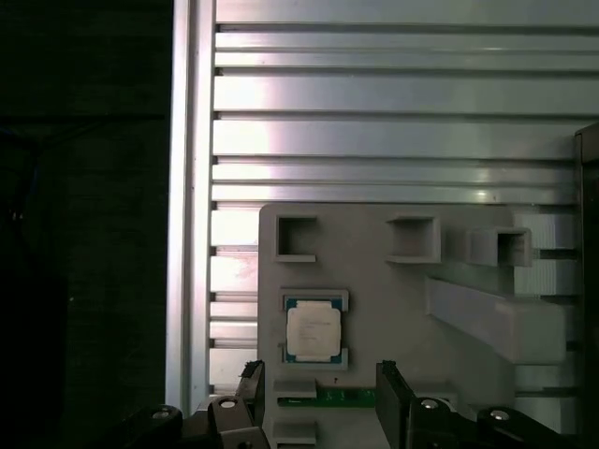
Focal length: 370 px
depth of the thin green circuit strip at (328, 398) 294 millimeters
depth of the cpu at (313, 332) 297 millimeters
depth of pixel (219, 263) 323 millimeters
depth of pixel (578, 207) 308 millimeters
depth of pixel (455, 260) 315 millimeters
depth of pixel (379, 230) 315 millimeters
